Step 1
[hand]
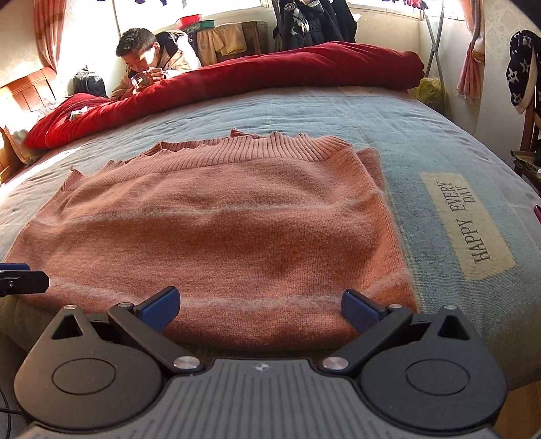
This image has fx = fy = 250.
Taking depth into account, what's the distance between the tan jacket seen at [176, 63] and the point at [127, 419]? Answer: 127.2 cm
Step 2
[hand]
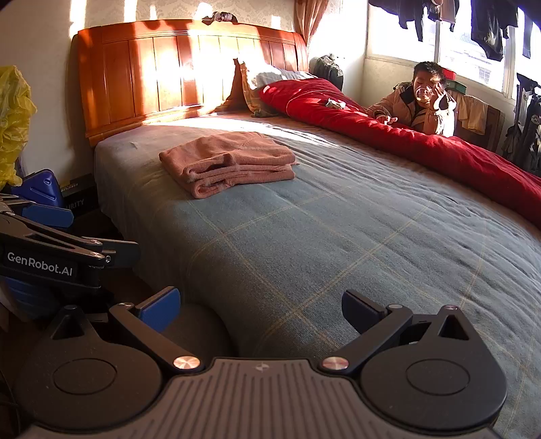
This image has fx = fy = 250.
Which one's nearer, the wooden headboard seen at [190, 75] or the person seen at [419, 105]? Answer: the person
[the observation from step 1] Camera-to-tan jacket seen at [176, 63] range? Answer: 93.3 cm
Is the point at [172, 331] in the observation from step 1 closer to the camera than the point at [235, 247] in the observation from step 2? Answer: yep
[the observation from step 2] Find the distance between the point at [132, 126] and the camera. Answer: 95.9 cm
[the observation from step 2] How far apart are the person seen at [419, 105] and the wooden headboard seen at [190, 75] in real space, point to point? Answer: 108.5 cm
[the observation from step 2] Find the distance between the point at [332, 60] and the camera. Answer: 164.6 cm
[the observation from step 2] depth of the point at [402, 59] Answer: 169.6 cm
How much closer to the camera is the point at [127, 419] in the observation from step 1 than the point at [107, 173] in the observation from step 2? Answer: 61.3 cm
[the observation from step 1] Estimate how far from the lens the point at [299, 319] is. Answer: 14.7 cm
